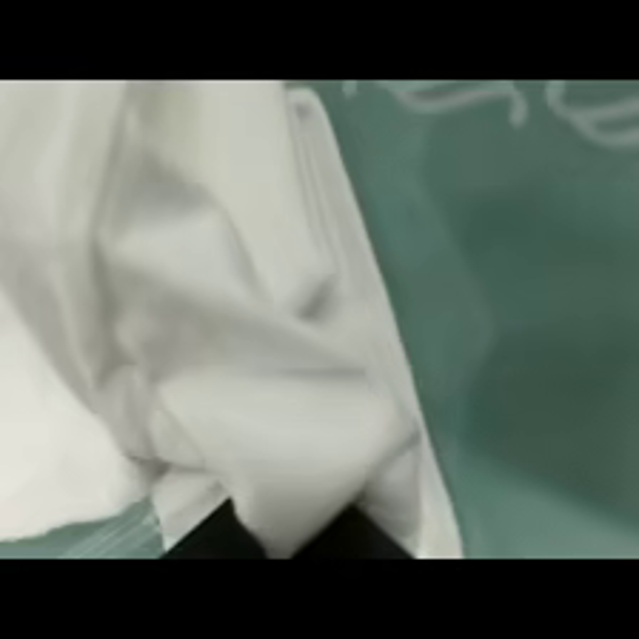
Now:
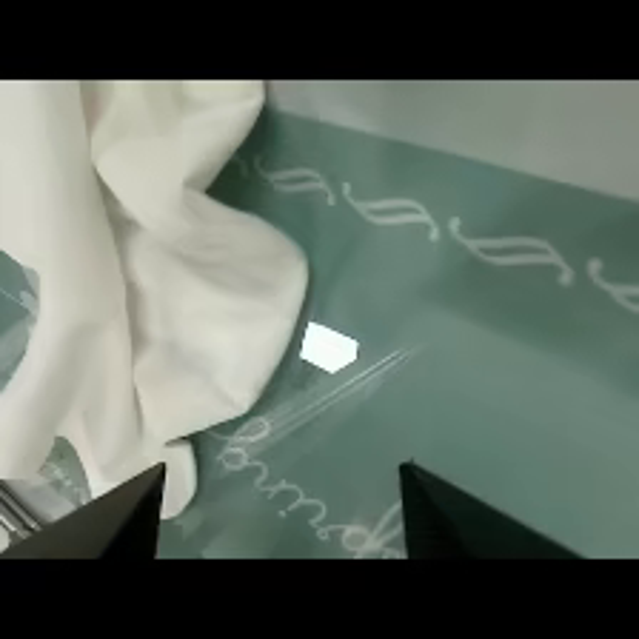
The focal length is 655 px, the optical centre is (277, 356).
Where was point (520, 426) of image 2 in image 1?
out of view
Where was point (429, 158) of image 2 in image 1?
out of view
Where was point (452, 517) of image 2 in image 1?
on the gripper
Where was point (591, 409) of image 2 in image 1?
out of view
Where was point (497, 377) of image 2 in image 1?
out of view
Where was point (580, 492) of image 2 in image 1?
out of view
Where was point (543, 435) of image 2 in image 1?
out of view
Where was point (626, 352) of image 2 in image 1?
out of view
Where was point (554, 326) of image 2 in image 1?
out of view
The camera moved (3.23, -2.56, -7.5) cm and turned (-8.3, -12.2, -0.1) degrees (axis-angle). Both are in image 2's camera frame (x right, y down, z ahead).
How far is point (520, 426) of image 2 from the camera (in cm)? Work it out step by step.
In image 1: out of view, so can't triangulate
Depth ~ 17.5 cm
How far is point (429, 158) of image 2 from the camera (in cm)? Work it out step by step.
In image 1: out of view, so can't triangulate
Depth ~ 16.5 cm
